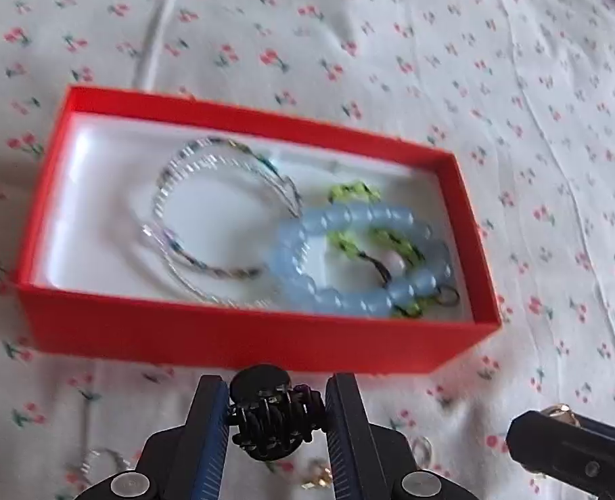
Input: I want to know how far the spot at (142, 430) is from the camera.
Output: 17.4 cm
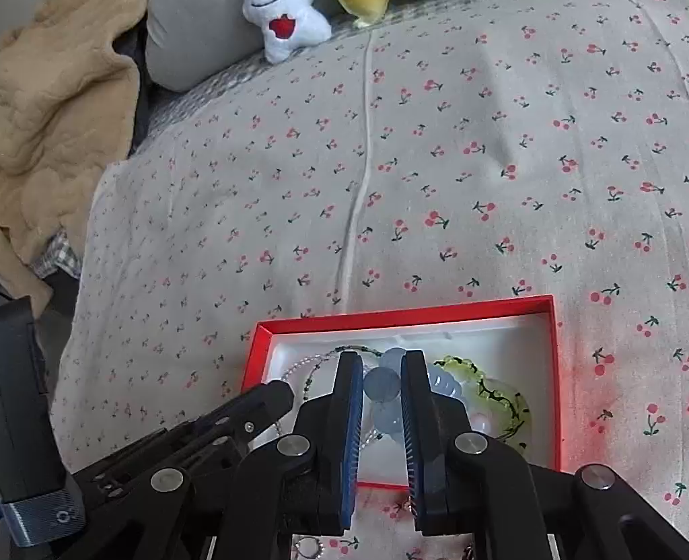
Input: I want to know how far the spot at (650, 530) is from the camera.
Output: 4.6 cm
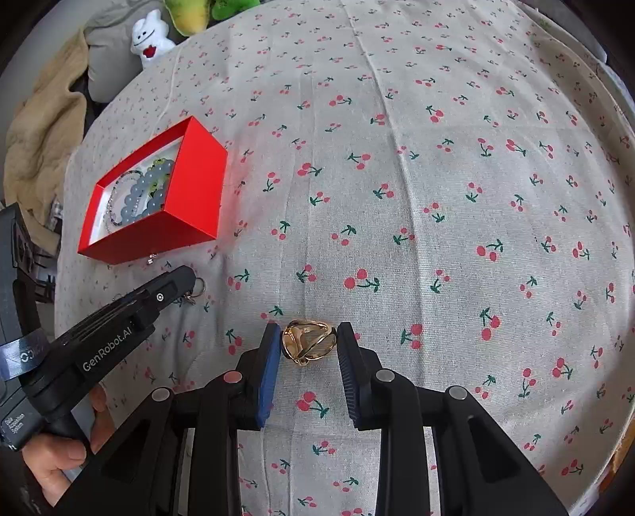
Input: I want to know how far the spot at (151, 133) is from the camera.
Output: 26.2 cm
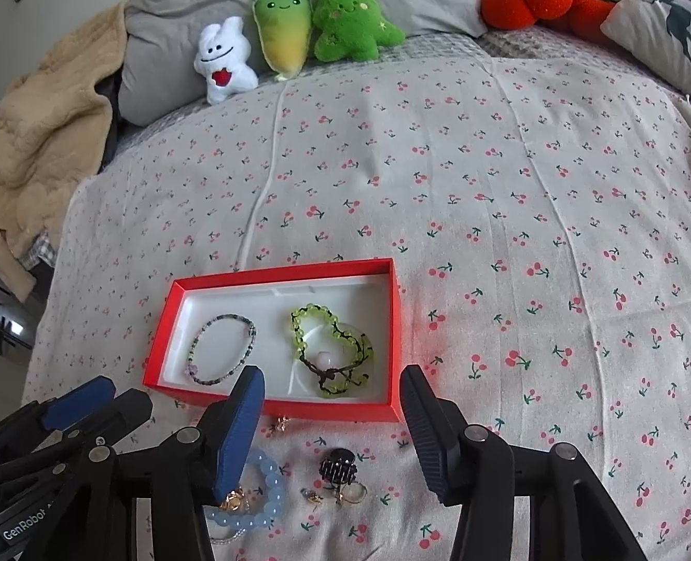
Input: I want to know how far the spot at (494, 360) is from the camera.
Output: 19.5 cm
